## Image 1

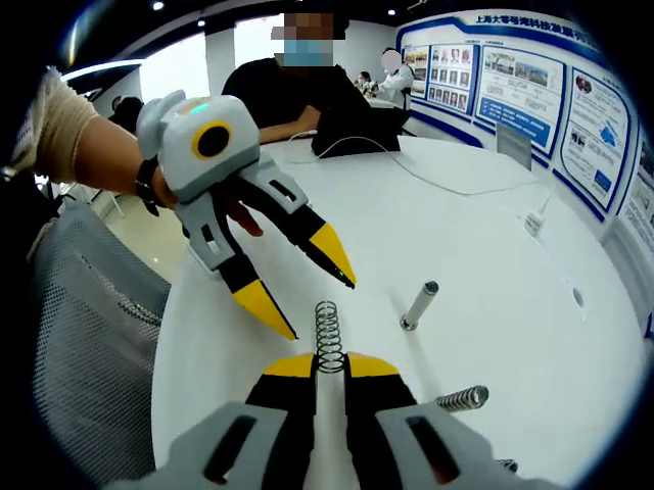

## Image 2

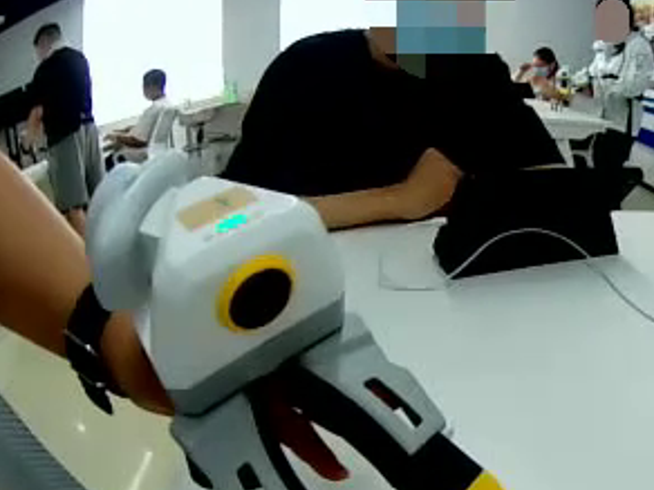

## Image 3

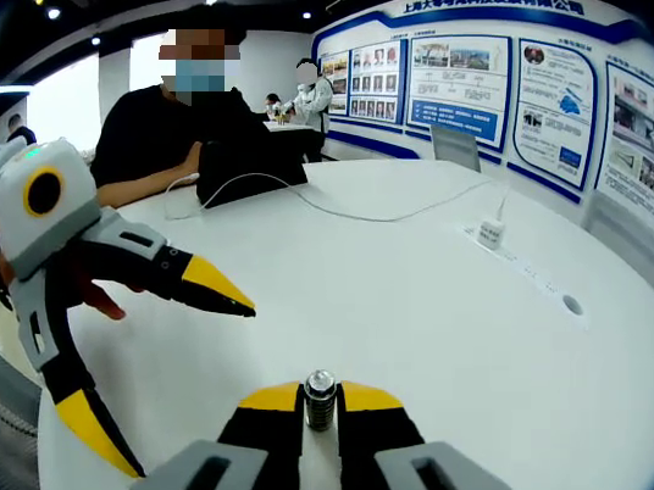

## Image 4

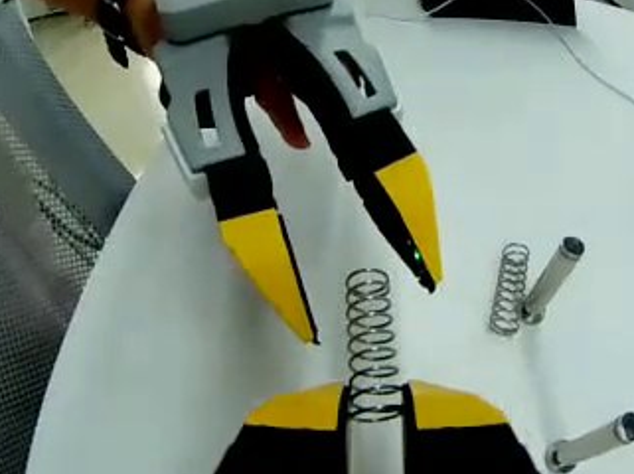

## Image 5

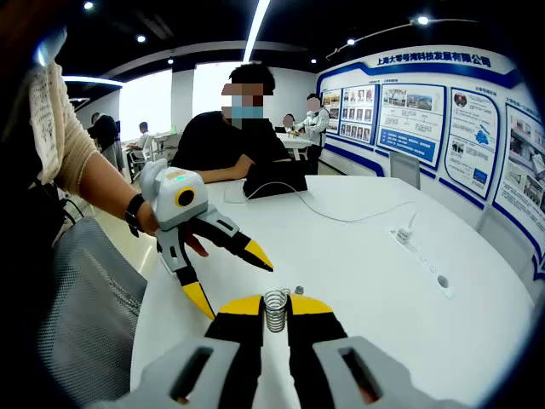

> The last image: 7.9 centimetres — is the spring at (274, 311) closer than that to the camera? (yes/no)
No
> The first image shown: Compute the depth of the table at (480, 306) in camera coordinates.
18.6 centimetres
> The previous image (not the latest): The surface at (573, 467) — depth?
14.1 centimetres
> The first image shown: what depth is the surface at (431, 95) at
251.9 centimetres
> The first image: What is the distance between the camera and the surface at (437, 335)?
16.9 centimetres
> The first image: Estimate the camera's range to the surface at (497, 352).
14.7 centimetres
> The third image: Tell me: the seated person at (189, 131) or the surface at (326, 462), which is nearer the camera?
The surface at (326, 462)
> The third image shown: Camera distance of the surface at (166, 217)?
39.1 centimetres
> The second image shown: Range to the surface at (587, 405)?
27.8 centimetres
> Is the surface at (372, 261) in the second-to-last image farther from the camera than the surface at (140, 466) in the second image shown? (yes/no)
No
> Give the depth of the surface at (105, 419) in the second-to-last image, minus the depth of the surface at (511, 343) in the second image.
-19.4 centimetres
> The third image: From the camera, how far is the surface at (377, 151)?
315.0 centimetres
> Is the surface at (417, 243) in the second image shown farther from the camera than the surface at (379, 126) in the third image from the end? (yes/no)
No
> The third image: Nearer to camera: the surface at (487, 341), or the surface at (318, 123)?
The surface at (487, 341)
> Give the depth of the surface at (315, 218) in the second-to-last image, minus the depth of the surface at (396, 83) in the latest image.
-140.3 centimetres
